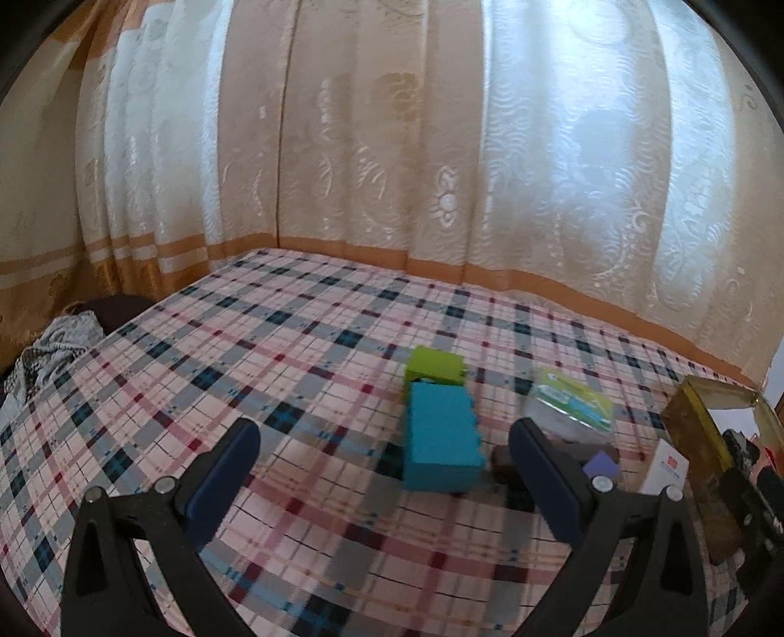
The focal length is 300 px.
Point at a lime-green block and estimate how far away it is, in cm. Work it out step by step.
Position in the image: (436, 365)
Endpoints: (404, 373), (463, 360)
Size in pixels = √((463 - 404)² + (373 - 360)²) = 60 px
True size ≈ 4.5 cm
Distance from the camera = focal length × true size / size in pixels = 300 × 4.5 / 60 = 22.5 cm
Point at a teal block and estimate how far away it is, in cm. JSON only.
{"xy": [441, 436], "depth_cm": 15.5}
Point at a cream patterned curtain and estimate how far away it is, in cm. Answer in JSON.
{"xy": [392, 147], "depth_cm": 34.2}
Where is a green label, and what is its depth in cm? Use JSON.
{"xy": [571, 404], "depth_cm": 18.6}
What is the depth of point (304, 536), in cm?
12.7
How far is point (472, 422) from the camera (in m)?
0.165
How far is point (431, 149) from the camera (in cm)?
31.6
